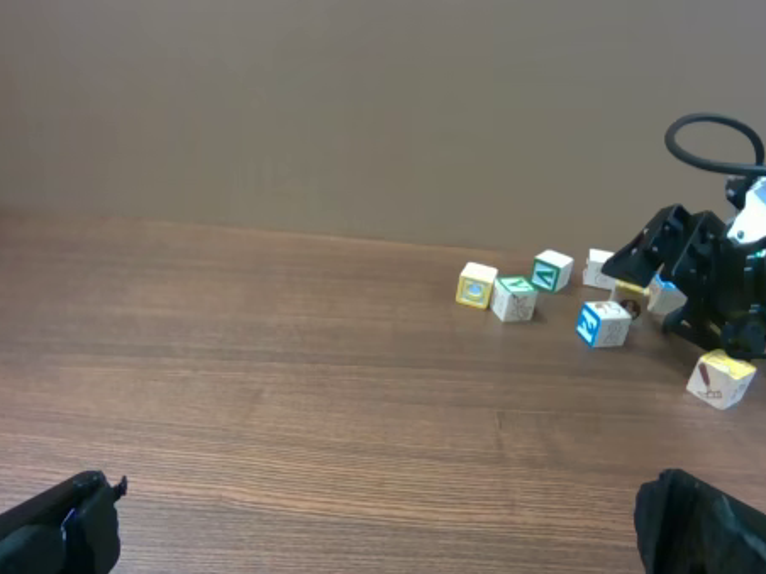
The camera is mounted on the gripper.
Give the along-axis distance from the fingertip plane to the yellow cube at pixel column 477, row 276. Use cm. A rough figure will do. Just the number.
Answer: 40
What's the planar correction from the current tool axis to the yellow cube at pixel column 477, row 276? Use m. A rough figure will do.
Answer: right 0.08, down 0.13
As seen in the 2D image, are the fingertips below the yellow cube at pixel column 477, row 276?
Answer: yes
